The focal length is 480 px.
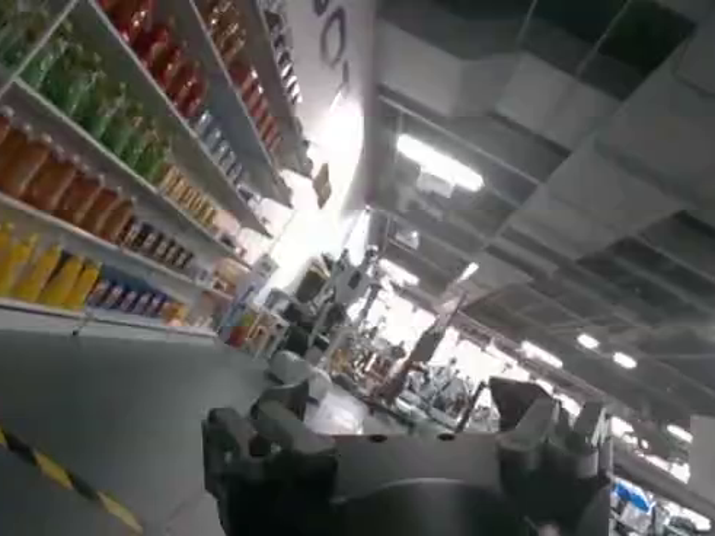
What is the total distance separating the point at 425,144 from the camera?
777.6 cm

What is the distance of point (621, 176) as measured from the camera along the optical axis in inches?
193.81

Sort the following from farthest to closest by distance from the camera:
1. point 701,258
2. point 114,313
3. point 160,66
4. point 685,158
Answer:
point 701,258 > point 685,158 > point 114,313 > point 160,66

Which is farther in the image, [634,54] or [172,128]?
[634,54]

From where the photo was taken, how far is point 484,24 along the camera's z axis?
507.1 centimetres

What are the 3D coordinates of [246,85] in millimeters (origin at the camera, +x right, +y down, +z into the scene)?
(-577, -955, 2567)

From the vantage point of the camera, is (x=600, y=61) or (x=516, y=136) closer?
(x=600, y=61)

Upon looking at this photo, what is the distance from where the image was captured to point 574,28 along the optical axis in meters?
4.49

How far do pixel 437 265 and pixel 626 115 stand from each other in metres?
6.36

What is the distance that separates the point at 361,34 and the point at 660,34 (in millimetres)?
2863

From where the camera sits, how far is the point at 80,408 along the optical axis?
1.44m

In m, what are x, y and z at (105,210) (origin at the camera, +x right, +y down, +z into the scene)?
(-1.020, -0.232, 2.001)

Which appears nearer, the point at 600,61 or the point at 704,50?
the point at 704,50

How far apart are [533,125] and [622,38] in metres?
1.82

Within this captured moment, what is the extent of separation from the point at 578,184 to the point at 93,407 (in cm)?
558.7

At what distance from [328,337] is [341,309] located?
16.16 inches

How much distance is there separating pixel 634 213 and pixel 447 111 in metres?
2.65

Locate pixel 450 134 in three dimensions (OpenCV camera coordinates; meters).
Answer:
(1.350, -1.916, 6.926)

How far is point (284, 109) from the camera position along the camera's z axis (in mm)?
3345

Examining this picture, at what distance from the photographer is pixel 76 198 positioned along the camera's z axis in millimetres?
1841

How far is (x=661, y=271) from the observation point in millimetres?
6808

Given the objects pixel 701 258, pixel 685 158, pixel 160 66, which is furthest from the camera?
pixel 701 258

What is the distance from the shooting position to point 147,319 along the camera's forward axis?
2.94 m
